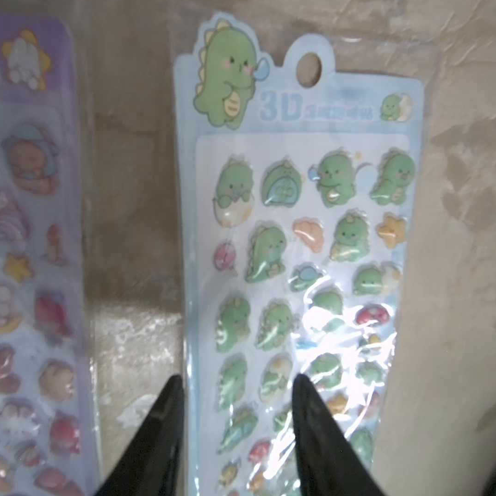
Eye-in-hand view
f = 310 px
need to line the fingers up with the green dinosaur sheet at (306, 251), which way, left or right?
right
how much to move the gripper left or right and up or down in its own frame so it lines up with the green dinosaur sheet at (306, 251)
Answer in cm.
right by 3 and up by 2
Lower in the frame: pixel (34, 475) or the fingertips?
pixel (34, 475)
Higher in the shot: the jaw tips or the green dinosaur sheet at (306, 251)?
the green dinosaur sheet at (306, 251)
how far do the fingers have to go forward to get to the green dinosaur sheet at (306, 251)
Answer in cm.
4
